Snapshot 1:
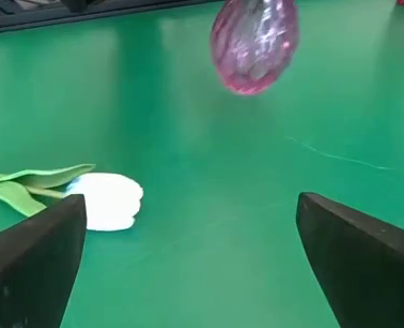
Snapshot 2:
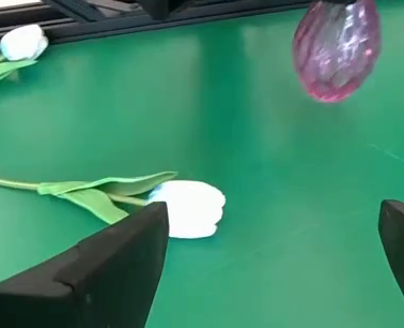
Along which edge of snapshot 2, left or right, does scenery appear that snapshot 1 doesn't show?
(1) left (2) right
(1)
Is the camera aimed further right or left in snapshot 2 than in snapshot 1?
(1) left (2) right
(1)
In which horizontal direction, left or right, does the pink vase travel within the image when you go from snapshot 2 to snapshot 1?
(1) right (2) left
(2)
